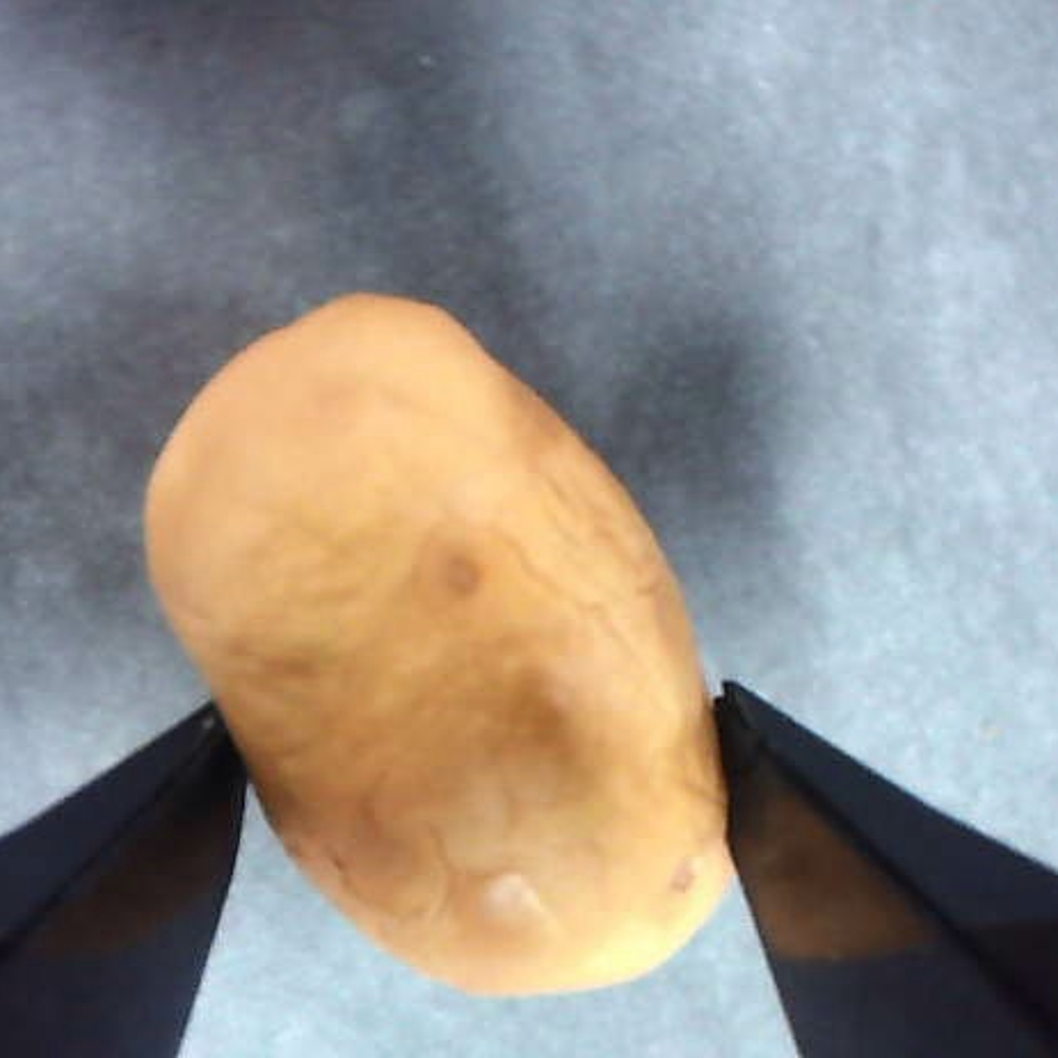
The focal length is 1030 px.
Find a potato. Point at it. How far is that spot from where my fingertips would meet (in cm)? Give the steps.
Where the fingertips would meet: pixel (482, 720), depth ≈ 13.3 cm
Potato: pixel (423, 602), depth ≈ 10.2 cm
Ahead = object depth - fingertip depth = 10.2 - 13.3 = -3.1 cm
Right of the fingertips ≈ -0.6 cm
Down from the fingertips ≈ -1.8 cm
Total distance = √(ahead² + right² + down²) = √((-3.1)² + (-0.6)² + (-1.8)²) = 3.6 cm
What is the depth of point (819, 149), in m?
0.166
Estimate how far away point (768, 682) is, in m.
0.170
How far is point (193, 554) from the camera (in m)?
0.104
